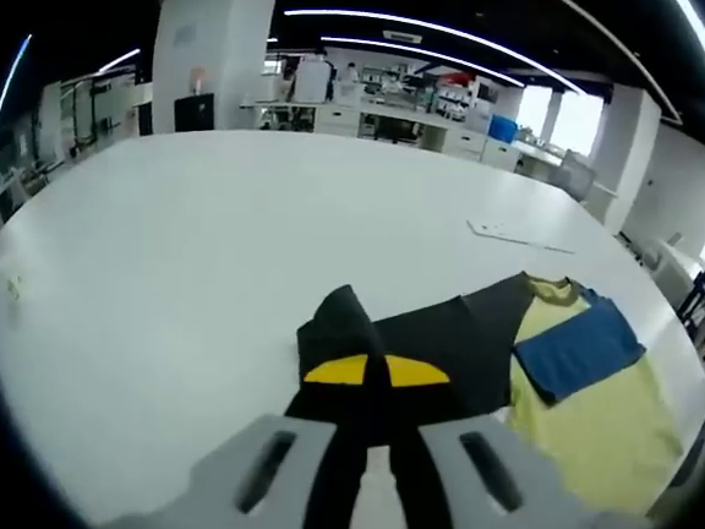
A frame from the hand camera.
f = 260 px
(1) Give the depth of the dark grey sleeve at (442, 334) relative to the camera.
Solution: Looks like 0.250 m.
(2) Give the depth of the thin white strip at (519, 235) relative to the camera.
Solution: Looks like 0.455 m.
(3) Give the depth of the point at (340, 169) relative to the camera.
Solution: Looks like 0.606 m.
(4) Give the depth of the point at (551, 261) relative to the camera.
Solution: Looks like 0.394 m.
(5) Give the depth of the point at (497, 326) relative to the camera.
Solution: Looks like 0.260 m.
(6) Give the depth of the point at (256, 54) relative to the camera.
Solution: Looks like 2.005 m.
